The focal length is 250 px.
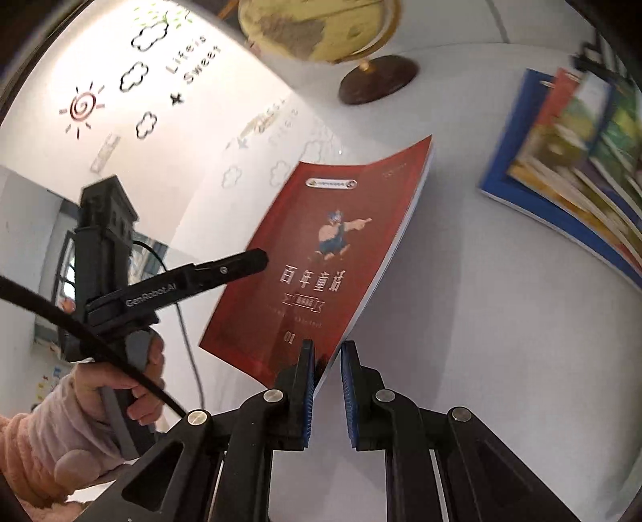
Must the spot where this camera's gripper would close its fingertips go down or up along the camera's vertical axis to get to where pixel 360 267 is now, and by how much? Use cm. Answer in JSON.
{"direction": "up", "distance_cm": 4.6}

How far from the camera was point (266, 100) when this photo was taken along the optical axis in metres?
1.31

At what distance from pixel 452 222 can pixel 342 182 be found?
0.09 m

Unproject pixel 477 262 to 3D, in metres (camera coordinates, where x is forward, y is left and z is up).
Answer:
(0.126, -0.090, 0.013)

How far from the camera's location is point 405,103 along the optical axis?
207 millimetres

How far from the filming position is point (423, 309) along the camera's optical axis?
138 millimetres

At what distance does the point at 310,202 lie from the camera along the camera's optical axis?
0.19 meters

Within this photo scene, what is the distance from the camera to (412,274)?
0.15 m

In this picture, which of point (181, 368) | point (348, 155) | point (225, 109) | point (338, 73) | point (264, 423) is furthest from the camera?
point (225, 109)

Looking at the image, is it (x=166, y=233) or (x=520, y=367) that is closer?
(x=520, y=367)

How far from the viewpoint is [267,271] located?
183 mm

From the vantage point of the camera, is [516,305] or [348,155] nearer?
[516,305]

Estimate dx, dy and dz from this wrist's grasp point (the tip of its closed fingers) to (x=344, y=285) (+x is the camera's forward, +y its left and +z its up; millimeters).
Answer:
(6, -10, 36)

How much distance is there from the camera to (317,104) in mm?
330

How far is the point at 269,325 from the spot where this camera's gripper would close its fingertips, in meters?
0.05

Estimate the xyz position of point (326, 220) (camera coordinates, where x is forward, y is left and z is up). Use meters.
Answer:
(0.172, -0.001, 0.046)

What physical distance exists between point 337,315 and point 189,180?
1469 millimetres

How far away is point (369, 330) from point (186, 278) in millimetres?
118

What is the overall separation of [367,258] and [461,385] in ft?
0.29

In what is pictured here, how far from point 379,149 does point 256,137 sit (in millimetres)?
350

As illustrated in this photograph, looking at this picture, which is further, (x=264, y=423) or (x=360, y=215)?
(x=360, y=215)

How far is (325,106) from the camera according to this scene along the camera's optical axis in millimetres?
309

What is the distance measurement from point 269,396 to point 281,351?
0.234 ft

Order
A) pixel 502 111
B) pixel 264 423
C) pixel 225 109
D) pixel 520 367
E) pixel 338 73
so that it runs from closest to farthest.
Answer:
pixel 264 423 < pixel 520 367 < pixel 502 111 < pixel 338 73 < pixel 225 109

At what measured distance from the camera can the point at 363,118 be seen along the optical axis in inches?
9.49

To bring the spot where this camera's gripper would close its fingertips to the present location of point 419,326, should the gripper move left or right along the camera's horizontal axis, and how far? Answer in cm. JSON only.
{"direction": "right", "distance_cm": 5.5}

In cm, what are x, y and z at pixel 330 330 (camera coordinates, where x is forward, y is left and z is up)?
(12.9, -0.3, -2.4)
